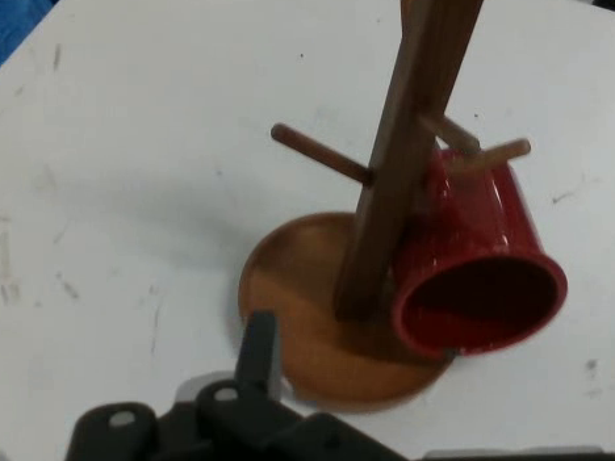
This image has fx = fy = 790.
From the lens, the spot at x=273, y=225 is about 57.3 centimeters away.
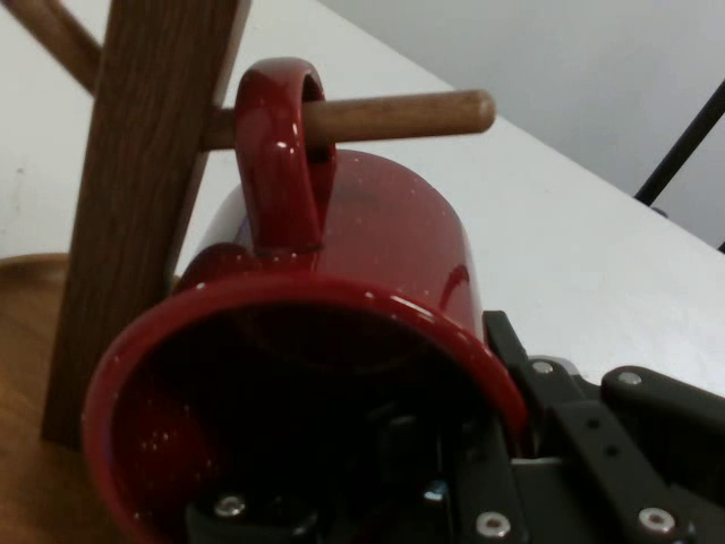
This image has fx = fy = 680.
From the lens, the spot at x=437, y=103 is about 14.4 centimeters away.
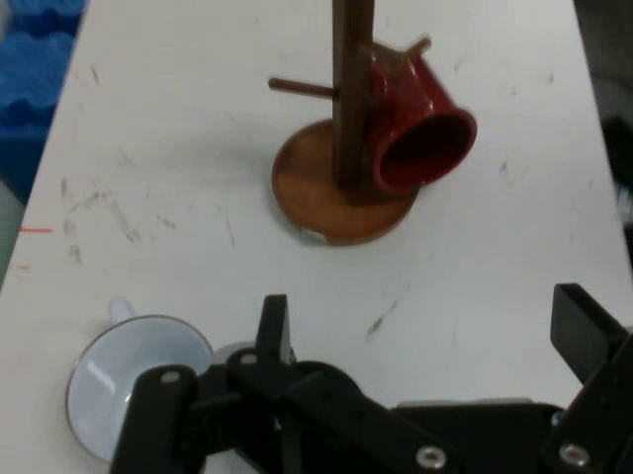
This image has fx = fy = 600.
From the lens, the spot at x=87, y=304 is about 56.0 centimeters away.
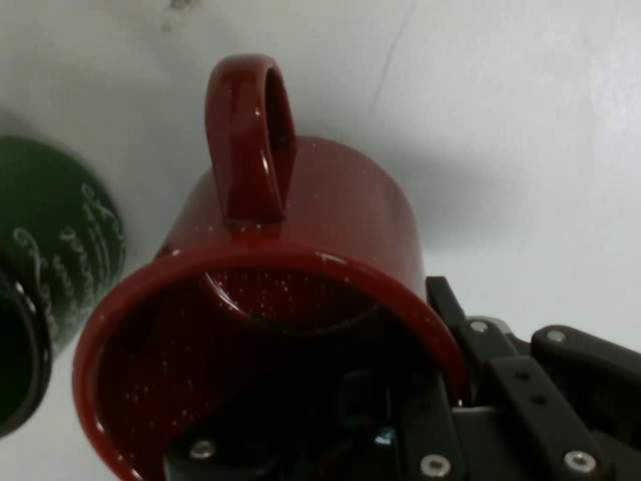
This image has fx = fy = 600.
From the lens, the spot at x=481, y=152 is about 23.1 centimeters away.
